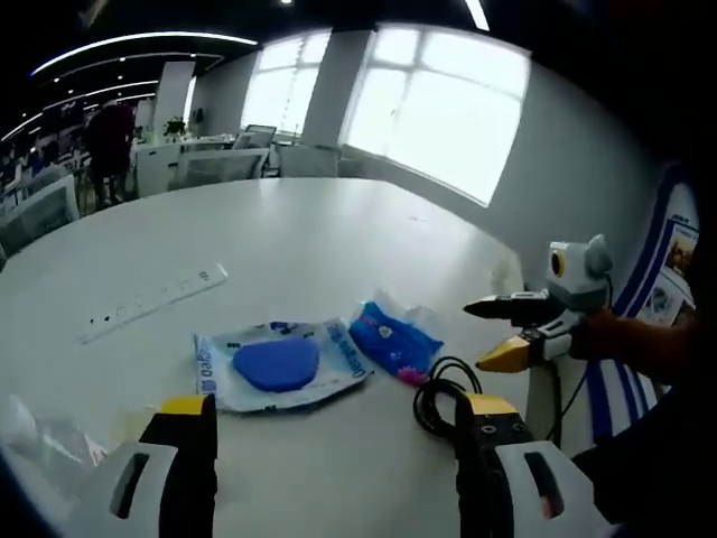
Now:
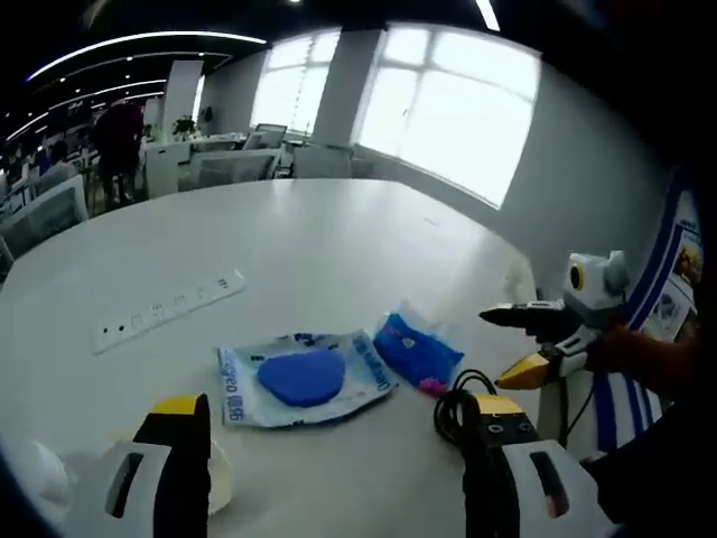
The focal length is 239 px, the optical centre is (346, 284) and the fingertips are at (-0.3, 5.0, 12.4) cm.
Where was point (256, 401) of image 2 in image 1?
[231, 386]
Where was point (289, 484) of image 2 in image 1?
[262, 470]
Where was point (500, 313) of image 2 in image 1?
[484, 305]
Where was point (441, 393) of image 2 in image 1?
[421, 383]
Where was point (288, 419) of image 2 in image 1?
[260, 404]
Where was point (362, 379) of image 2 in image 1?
[337, 367]
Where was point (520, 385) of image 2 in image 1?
[502, 368]
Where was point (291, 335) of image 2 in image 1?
[268, 324]
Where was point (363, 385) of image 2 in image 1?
[338, 372]
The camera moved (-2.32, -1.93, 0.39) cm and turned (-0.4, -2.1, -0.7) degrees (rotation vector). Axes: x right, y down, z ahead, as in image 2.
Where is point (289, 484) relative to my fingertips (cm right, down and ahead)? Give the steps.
Same point in image 1: (262, 470)
Lens distortion: too large to triangulate
Depth ≈ 17.9 cm
Right of the camera ≈ -6.0 cm
Down from the camera ≈ 21.0 cm
From the fingertips = (right, down, depth) - fingertips = (-6.0, 21.0, 17.9) - (-0.3, 5.0, 12.4) = (-5.7, 16.0, 5.5) cm
If I closed now, would that point be between the fingertips? no
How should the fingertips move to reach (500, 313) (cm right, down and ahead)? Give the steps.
Same point in image 1: (484, 305)
Lens distortion: too large to triangulate
Depth ≈ 26.8 cm
Right of the camera ≈ 20.4 cm
Down from the camera ≈ 3.8 cm
From the fingertips = (right, down, depth) - fingertips = (20.4, 3.8, 26.8) - (-0.3, 5.0, 12.4) = (20.7, -1.2, 14.4) cm
If I closed now, would that point be between the fingertips? no
